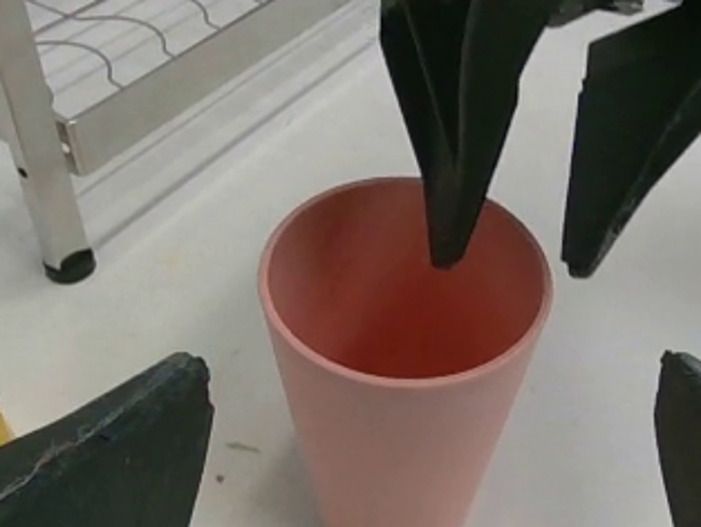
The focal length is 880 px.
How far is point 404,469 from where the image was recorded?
0.877 feet

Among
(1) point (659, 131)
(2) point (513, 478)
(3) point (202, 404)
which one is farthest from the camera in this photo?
(2) point (513, 478)

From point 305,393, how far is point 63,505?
0.531 ft

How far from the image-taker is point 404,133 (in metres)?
0.524

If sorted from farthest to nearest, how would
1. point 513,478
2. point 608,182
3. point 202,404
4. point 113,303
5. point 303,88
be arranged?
point 303,88
point 113,303
point 513,478
point 608,182
point 202,404

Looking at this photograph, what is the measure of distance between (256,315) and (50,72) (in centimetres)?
24.8

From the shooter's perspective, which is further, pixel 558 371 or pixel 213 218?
pixel 213 218

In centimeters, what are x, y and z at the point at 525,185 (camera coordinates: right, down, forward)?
(9.9, -4.4, 49.2)

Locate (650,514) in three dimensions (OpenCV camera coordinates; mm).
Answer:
(121, 101, 343)

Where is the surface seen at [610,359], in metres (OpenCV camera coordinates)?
(0.121, 0.045, 0.401)

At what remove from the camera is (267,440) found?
370mm

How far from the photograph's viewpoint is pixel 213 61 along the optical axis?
1.507 feet

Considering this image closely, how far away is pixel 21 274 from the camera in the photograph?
17.27 inches

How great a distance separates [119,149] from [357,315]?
174mm

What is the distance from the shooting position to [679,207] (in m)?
0.478

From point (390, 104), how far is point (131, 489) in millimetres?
453

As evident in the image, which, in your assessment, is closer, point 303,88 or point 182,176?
point 182,176

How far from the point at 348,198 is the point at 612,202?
85 mm

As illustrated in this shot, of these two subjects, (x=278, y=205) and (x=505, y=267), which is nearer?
(x=505, y=267)

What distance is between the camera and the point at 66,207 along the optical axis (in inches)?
16.43

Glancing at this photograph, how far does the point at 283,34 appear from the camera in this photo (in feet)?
1.652

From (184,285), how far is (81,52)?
0.744ft

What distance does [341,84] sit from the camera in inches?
22.10
